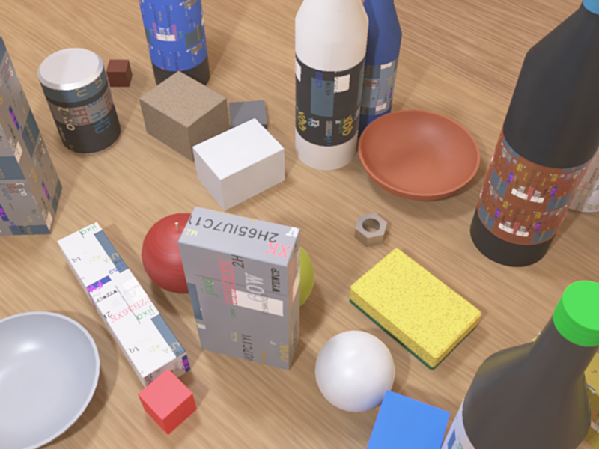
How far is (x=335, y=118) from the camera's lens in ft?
2.48

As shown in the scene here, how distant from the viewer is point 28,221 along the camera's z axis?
0.74m

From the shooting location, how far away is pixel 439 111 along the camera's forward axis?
0.89 m

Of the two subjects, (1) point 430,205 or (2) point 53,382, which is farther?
(1) point 430,205

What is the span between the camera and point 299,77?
0.73 m

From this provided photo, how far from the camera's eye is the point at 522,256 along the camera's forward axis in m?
0.71

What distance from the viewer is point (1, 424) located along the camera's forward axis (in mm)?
613

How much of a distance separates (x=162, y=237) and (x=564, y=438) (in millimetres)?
404

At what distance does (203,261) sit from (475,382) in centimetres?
22.9

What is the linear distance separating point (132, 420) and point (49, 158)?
1.035 feet

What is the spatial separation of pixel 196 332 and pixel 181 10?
39.2 cm

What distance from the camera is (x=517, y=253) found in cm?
71.1

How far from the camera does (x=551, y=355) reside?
37.2 centimetres

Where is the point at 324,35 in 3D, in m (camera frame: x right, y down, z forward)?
(0.025, -0.189, 0.673)

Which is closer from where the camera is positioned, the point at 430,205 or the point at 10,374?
the point at 10,374

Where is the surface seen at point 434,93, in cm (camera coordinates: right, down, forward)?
(18.3, -17.7, 91.0)

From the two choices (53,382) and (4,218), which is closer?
(53,382)
